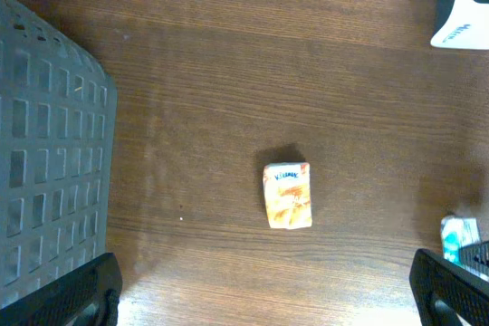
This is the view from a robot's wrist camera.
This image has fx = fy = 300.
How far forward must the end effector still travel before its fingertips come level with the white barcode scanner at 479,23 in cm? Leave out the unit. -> 26.5
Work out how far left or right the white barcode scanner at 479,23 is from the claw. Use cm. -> right 22.0
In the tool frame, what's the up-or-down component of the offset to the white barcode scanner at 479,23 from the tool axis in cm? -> up 7.0
